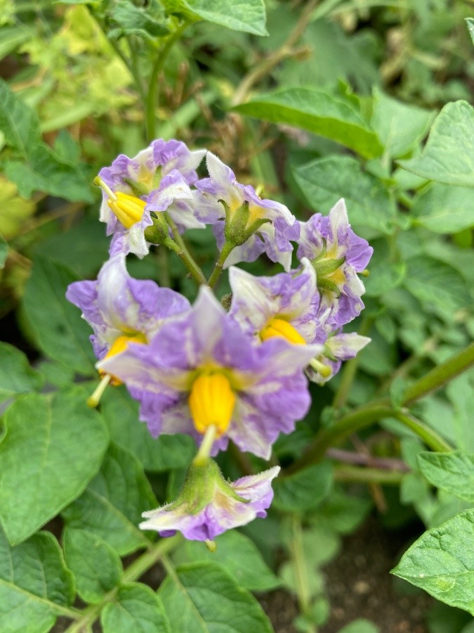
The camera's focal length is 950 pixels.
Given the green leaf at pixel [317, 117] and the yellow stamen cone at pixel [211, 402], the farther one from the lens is the green leaf.
